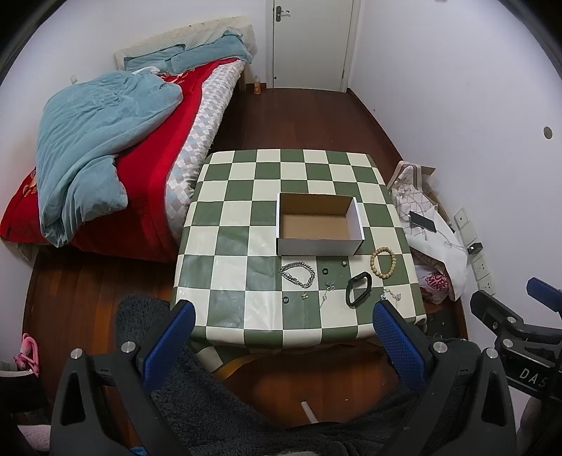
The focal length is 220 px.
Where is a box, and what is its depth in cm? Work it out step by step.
Pixel: (313, 225)
Opposite edges: (320, 194), (320, 255)
Apparent span = 255 − 194 = 61 px
Real span ≈ 14.2 cm
Distance from the camera = focal length × real span ÷ apparent span = 220 × 14.2 ÷ 61 = 51.2 cm
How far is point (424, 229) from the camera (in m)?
0.81
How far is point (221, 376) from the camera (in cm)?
44.6
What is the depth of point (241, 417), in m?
0.28
